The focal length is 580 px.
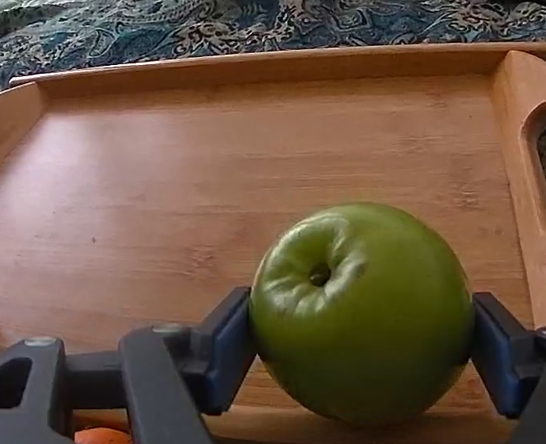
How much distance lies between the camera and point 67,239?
27.5cm

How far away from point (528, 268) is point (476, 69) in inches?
6.31

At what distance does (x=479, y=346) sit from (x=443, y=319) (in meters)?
0.011

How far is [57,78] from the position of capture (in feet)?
1.282

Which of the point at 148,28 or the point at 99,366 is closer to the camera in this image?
the point at 99,366

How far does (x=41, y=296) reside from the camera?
248 mm

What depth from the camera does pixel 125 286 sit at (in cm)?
24.4

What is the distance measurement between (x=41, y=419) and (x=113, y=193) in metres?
0.235

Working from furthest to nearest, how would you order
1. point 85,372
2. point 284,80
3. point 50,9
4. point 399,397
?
point 50,9 → point 284,80 → point 399,397 → point 85,372

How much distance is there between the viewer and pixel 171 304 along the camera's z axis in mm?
231

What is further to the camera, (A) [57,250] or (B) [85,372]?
(A) [57,250]

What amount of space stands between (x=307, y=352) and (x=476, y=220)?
0.474 ft

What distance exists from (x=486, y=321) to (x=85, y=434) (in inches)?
4.58

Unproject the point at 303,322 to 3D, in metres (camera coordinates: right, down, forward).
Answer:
(0.006, 0.019, 0.113)

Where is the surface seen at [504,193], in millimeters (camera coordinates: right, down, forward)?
(100, -11, 242)

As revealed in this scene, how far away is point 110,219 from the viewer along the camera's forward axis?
28.1 cm

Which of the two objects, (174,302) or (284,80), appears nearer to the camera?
(174,302)

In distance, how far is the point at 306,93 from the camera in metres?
0.341

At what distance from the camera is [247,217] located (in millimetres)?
263

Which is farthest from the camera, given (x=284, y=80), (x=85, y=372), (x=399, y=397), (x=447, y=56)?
(x=284, y=80)

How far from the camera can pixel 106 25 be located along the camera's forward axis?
20.48 inches

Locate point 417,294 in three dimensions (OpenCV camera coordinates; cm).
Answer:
(2.7, 1.4, 10.9)

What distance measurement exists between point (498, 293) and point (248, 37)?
30.8cm
